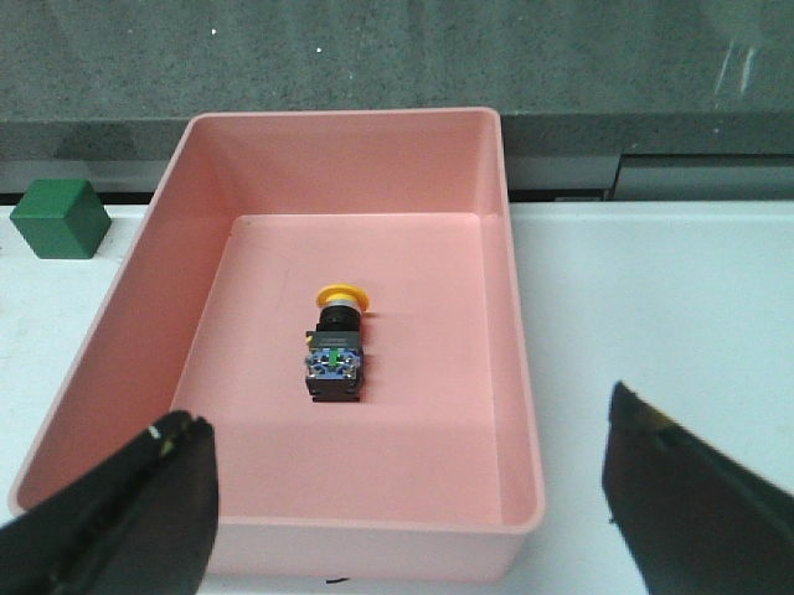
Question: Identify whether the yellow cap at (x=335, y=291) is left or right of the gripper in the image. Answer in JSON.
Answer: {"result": "left"}

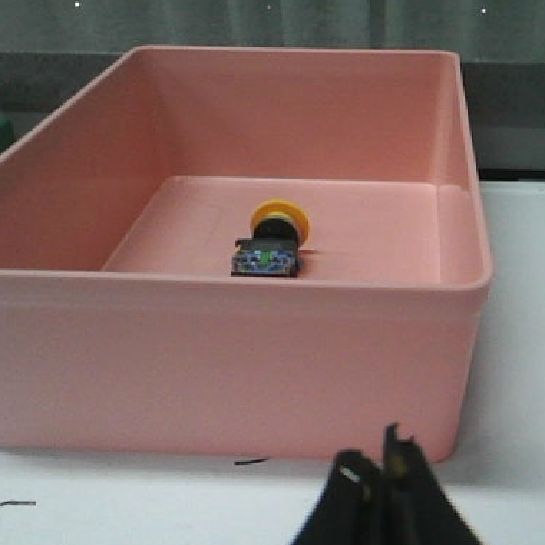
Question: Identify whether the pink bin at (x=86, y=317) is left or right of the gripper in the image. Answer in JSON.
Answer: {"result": "left"}

